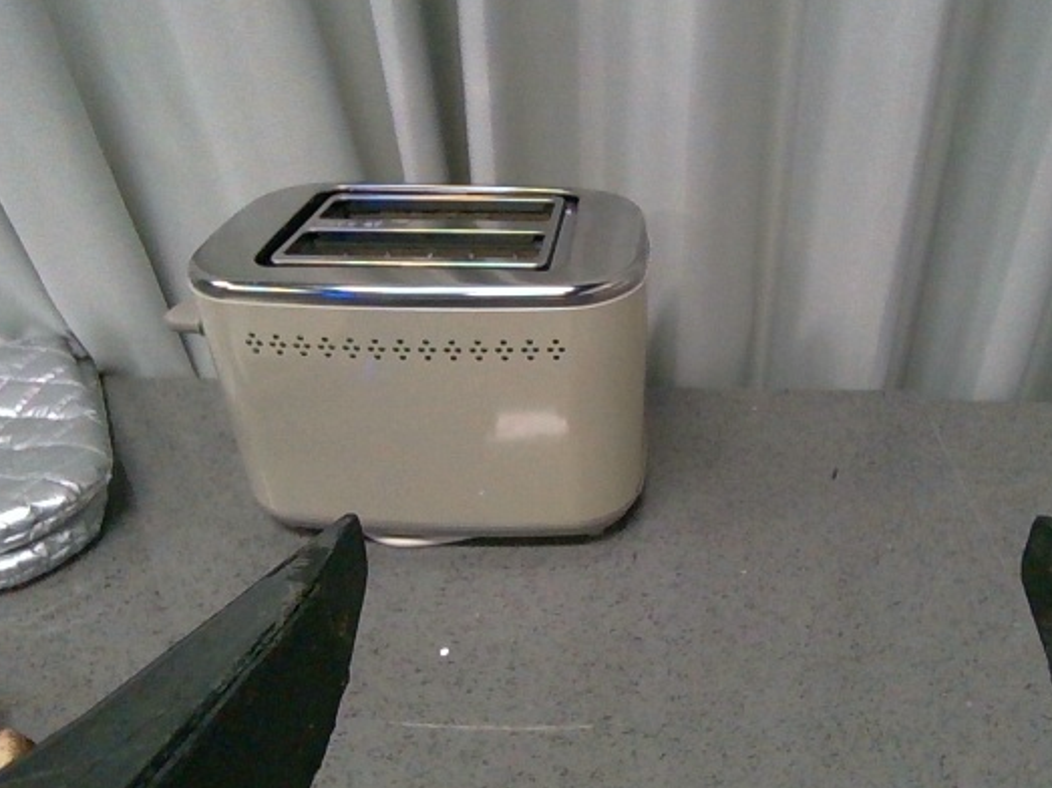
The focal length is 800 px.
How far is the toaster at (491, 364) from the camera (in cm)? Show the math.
Actual size ≈ 23.7 cm
Edges: (213, 360), (643, 367)
Apparent size = √((643 − 213)² + (367 − 360)²) = 430 px
Depth = focal length × actual size ÷ apparent size = 800 × 23.7 ÷ 430 = 44.1 cm
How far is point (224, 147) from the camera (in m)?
0.569
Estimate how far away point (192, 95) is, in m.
0.560
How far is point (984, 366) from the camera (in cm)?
65.2
